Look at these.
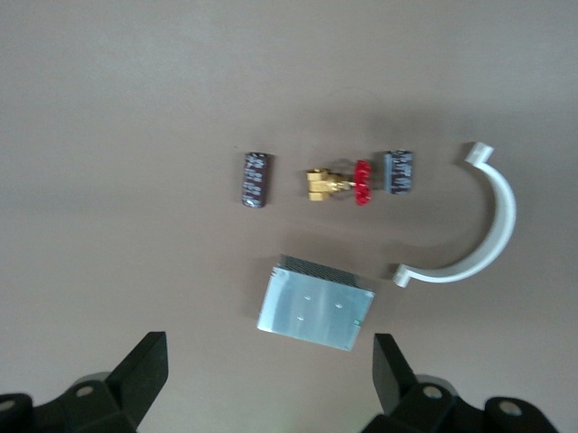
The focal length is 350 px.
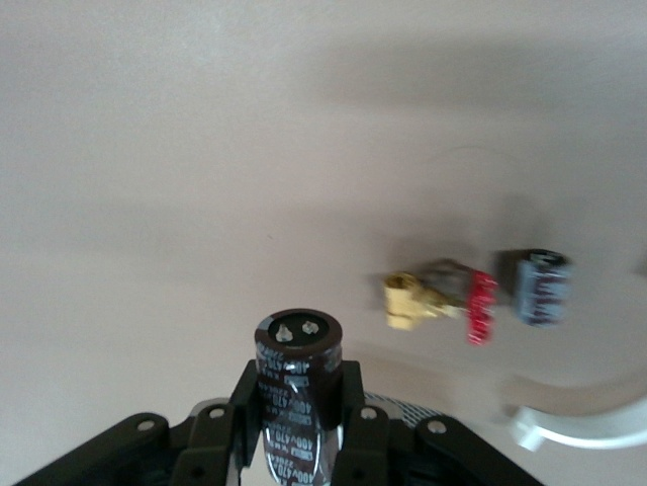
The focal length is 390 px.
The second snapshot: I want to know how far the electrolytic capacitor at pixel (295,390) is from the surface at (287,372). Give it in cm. approximately 0.7 centimetres
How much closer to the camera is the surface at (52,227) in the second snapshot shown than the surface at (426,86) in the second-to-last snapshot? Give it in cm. 8.8 centimetres
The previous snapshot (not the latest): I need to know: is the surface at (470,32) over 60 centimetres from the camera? no
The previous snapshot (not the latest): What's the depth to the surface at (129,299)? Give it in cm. approximately 49.9 centimetres
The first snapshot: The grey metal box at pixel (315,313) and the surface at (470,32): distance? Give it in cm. approximately 36.8 centimetres
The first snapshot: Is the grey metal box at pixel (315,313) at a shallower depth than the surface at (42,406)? no
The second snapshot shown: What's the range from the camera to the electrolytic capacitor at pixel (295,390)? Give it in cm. approximately 12.8 centimetres
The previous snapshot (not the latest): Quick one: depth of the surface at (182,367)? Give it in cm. approximately 54.1 centimetres
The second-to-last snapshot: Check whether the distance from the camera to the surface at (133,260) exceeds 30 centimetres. yes
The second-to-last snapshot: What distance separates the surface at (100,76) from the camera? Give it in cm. approximately 39.4 centimetres
